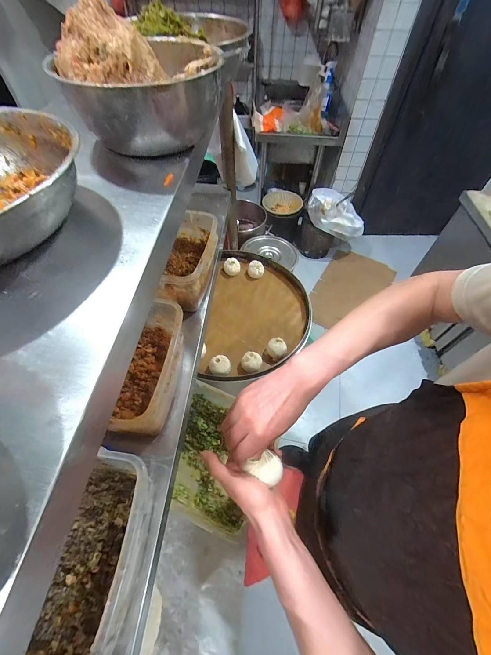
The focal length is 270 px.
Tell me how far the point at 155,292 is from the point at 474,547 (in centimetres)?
51.3

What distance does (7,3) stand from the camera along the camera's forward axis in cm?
108.3

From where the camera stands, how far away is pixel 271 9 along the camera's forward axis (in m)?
1.033

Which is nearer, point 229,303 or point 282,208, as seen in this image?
point 229,303

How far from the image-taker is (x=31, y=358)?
0.203 meters

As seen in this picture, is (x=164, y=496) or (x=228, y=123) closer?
(x=164, y=496)

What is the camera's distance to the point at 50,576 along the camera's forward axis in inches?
12.83

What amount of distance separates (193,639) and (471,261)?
1410mm

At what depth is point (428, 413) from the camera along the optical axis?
1.048ft

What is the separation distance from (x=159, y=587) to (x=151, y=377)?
0.459 m

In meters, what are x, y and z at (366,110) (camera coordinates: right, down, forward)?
(0.609, -1.087, 1.379)

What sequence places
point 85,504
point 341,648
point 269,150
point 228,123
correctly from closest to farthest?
point 341,648 → point 85,504 → point 228,123 → point 269,150

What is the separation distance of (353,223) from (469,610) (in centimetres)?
191.4

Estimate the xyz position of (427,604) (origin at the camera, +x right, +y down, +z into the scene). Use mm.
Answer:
(161, 245, 244)

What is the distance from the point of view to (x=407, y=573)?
274 millimetres

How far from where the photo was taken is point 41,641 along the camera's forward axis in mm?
298

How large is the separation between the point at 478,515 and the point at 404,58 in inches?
51.30

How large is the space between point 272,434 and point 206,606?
457mm

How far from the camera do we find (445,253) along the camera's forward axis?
3.746 feet

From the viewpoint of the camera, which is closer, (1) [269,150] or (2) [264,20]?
(2) [264,20]

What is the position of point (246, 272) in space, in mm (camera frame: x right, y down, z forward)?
(4, -184, 924)

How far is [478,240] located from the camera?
104.5 centimetres

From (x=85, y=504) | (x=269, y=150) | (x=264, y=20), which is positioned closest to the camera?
(x=85, y=504)
